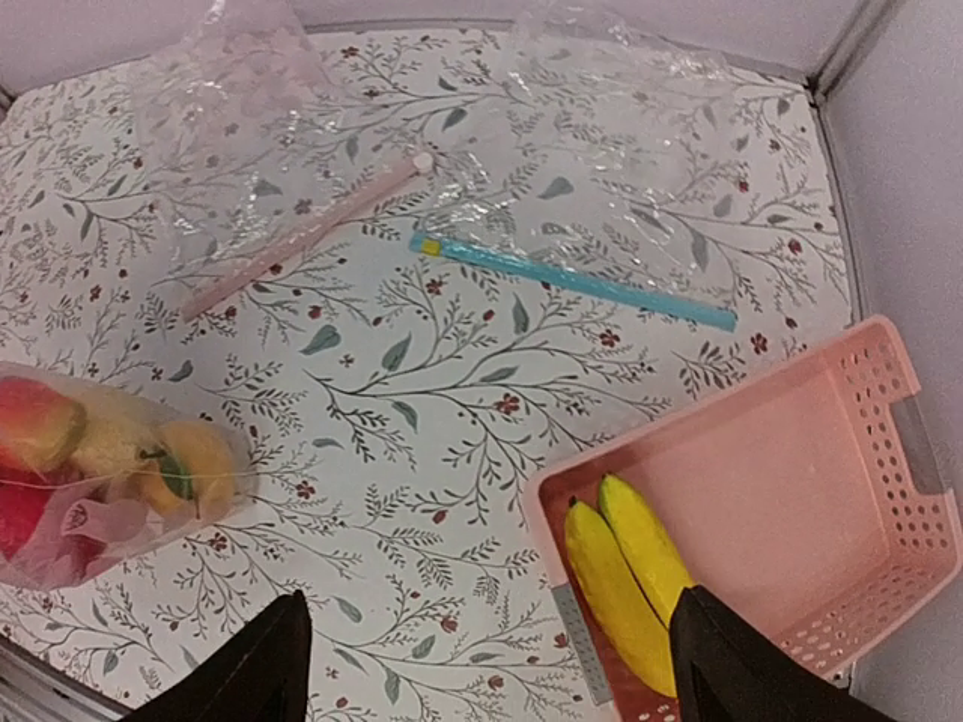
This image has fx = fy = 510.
Which is closest to the pincers, the pink basket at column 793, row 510 or the banana at column 620, row 608? Reply in plain English. Between the pink basket and the banana at column 620, row 608, the end effector is closest to the banana.
